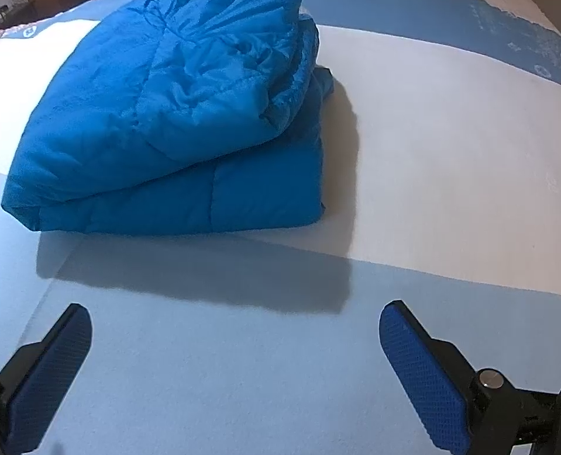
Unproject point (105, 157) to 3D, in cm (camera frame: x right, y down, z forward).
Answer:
(-9.2, -3.6, 17.2)

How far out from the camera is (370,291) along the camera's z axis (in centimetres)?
21.9

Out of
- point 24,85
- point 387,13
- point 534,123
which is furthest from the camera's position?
point 387,13

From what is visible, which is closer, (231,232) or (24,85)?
(231,232)

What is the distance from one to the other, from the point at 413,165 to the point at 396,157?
0.017 meters

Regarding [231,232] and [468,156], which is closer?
[231,232]

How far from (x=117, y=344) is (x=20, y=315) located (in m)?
0.085

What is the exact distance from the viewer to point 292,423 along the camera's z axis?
17.7cm

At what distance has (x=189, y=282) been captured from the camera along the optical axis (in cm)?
22.3

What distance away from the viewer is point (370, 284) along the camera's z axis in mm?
222

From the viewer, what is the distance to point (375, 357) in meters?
0.196

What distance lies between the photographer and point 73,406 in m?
0.172

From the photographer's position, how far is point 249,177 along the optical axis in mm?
205

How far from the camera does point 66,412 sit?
170 mm

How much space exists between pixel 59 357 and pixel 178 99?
0.449 ft

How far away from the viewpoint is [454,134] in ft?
1.061

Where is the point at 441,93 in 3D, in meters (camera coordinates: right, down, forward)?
(0.188, -0.148, 0.362)

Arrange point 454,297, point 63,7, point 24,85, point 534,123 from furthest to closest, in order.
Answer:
point 63,7
point 24,85
point 534,123
point 454,297

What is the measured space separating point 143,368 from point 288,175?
0.143 metres

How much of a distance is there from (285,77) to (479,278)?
0.198m

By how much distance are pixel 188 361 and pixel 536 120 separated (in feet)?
1.470

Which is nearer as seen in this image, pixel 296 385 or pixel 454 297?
pixel 296 385

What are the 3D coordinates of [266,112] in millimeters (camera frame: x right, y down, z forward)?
(-6, -58, 176)
